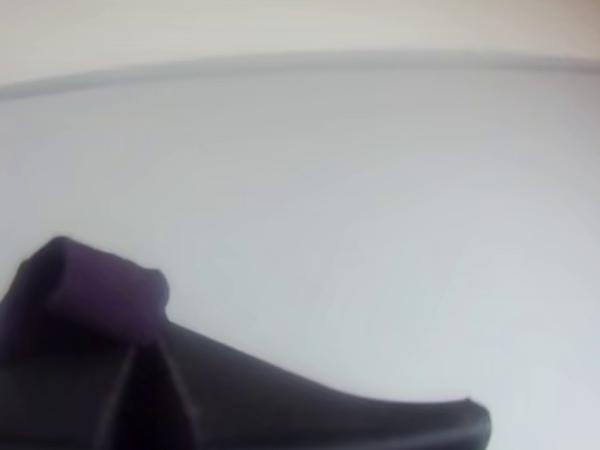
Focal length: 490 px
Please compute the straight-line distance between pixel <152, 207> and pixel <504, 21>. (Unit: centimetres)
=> 71.2 cm
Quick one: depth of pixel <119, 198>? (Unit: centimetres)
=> 65.1 cm
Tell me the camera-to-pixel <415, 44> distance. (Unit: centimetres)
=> 76.8 cm
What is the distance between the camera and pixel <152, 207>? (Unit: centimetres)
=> 64.7 cm
